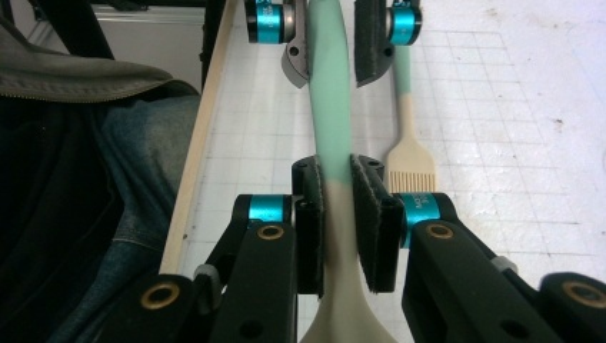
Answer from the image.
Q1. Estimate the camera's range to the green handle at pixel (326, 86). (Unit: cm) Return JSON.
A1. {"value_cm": 9.9}

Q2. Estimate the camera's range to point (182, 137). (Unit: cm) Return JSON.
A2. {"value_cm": 31.1}

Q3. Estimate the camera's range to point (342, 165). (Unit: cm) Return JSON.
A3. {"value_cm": 9.7}

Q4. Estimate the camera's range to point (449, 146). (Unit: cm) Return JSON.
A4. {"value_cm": 21.9}

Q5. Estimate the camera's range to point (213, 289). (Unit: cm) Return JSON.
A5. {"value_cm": 6.2}

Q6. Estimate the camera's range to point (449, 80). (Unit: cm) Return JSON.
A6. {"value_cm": 24.9}

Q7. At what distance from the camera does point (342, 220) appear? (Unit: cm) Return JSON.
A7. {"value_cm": 9.3}

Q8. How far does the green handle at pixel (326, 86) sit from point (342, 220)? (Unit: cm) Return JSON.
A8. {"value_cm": 4.2}

